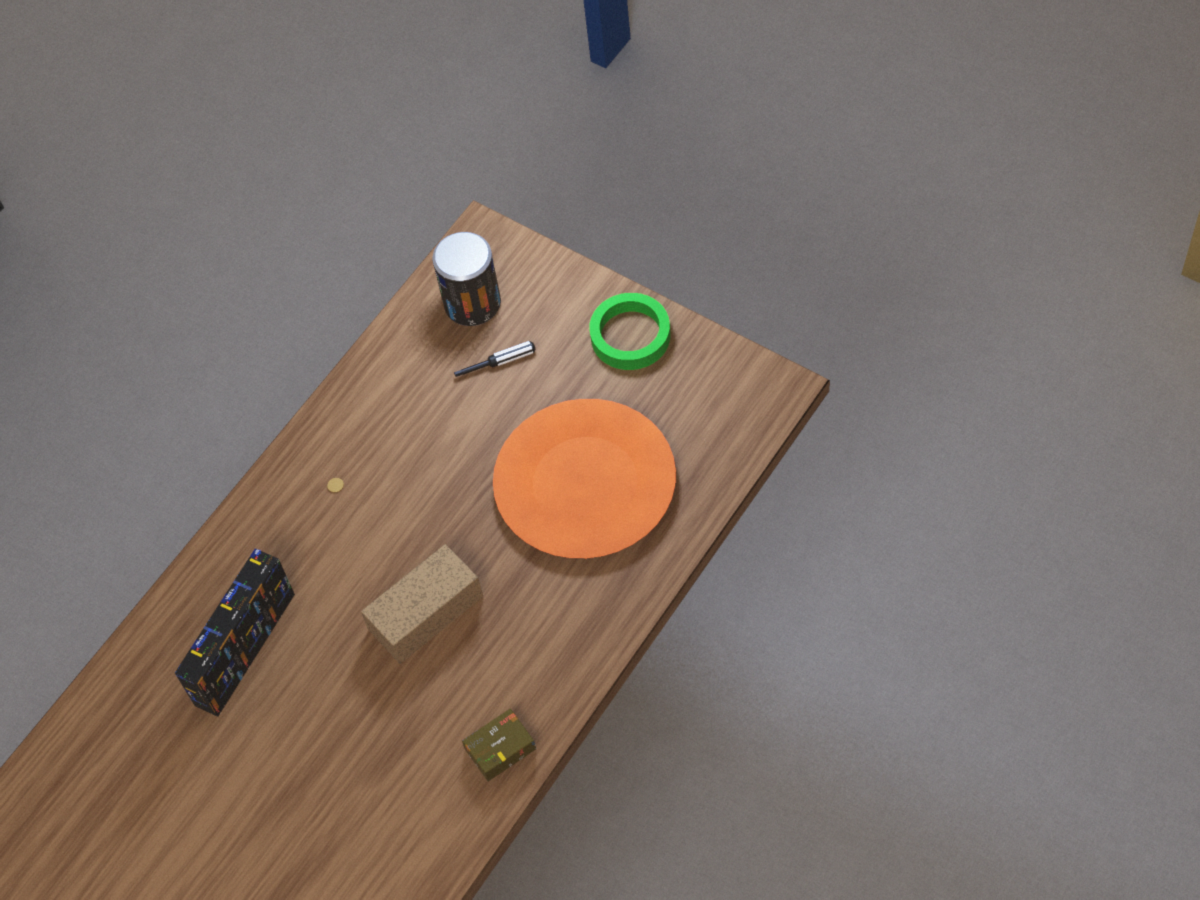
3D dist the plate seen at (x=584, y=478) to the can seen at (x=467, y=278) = 29 cm
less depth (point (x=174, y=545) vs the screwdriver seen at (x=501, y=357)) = The screwdriver seen at (x=501, y=357)
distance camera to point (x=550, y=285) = 269 cm
